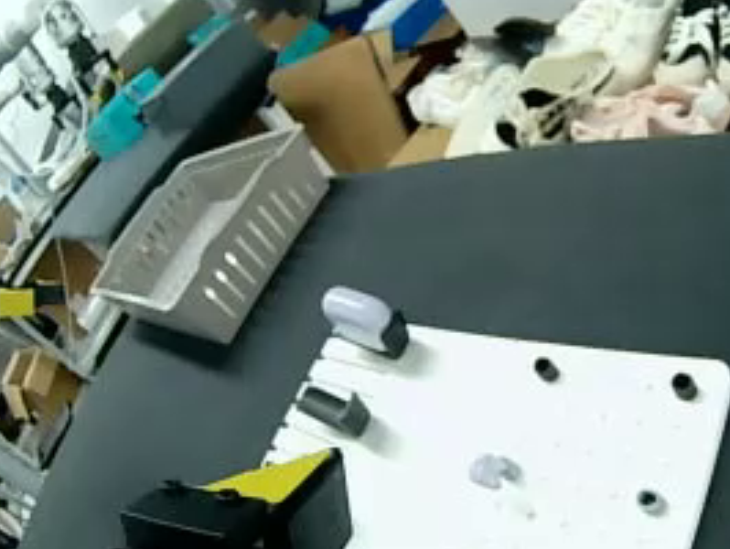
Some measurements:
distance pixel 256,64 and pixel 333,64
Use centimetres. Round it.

Approx. 26 centimetres.

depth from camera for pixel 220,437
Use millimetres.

Approx. 488 millimetres.

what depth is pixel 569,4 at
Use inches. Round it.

Approx. 43 inches.

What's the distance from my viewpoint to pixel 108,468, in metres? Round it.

Approx. 0.60 metres.

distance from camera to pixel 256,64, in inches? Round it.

Approx. 61 inches.

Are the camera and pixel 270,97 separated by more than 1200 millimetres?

Yes.

